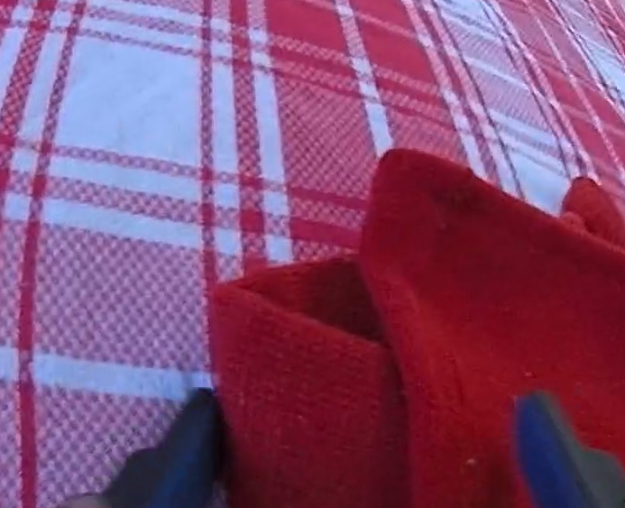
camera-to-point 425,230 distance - 5.7in
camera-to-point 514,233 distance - 6.0in
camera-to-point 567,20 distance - 14.6in
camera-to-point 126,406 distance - 4.5in
